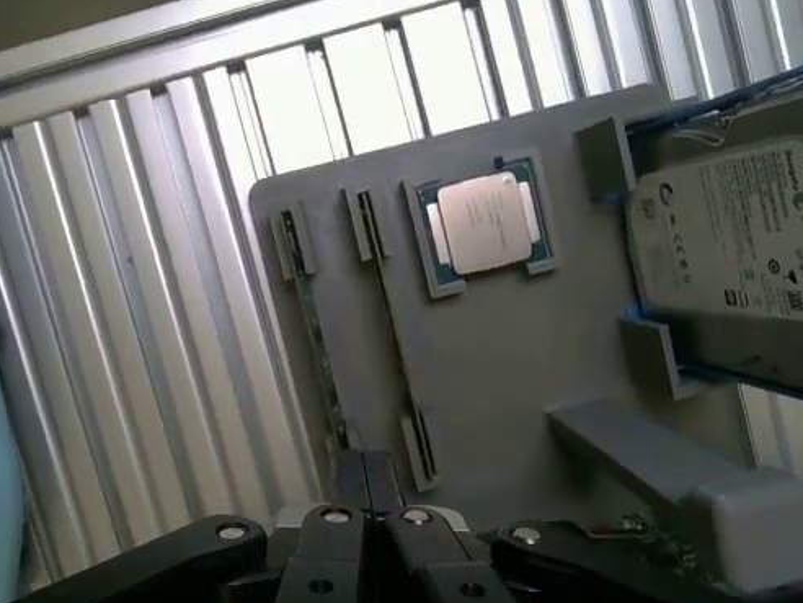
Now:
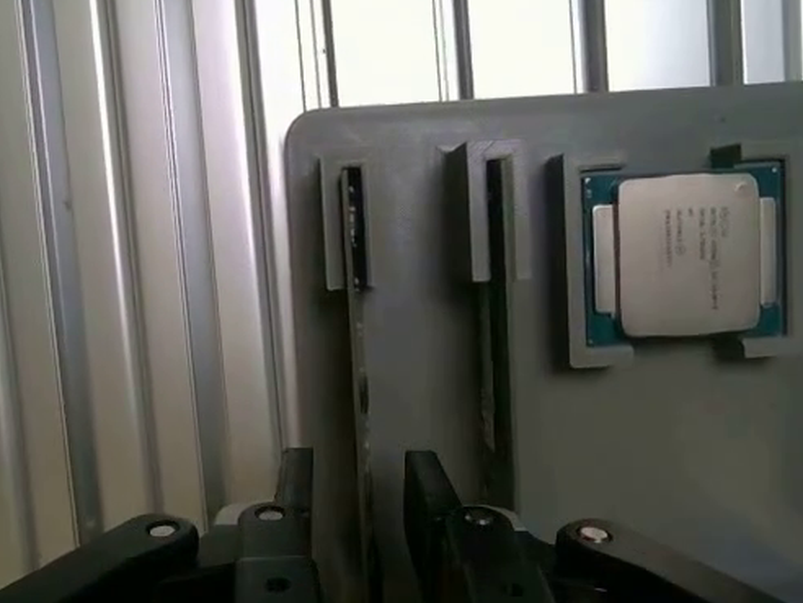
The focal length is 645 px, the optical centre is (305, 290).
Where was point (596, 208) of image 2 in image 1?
[428, 206]
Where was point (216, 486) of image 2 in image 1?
[247, 408]
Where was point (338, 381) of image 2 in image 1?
[305, 332]
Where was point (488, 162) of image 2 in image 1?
[359, 194]
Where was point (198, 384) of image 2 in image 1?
[225, 350]
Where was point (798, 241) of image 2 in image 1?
[546, 202]
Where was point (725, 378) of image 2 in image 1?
[529, 288]
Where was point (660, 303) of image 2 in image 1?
[473, 252]
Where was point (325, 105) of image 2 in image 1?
[269, 175]
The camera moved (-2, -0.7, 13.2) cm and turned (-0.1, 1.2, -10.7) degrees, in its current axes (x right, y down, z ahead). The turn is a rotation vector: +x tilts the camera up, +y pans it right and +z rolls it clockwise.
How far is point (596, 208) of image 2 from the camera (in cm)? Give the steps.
Same point in image 1: (428, 206)
Lens distortion: small
With the camera's turn undone = (428, 206) rotated by (0.1, -1.2, 10.7) degrees = (428, 228)
Parallax in x = 428 − 596 = -168 px
Pixels from centre = 428 − 305 = 123 px
Depth = (focal length × move right − pixels from centre × move ahead) / parallax = (645 × (-2) − 123 × 13.2) / (-168) = (-1290 − 1623.6) / (-168) = -2913.6 / (-168) = 17.3 cm
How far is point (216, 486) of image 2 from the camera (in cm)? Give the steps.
Same point in image 1: (247, 408)
Lens distortion: small
With the camera's turn undone = (247, 408) rotated by (0.1, -1.2, 10.7) degrees = (213, 393)
Parallax in y = 393 − 486 = -93 px
Pixels from centre = 393 − 290 = 103 px
Depth = (focal length × move down − pixels from centre × move ahead) / parallax = (645 × (-0.7) − 103 × 13.2) / (-93) = (-451.5 − 1359.6) / (-93) = -1811.1 / (-93) = 19.5 cm
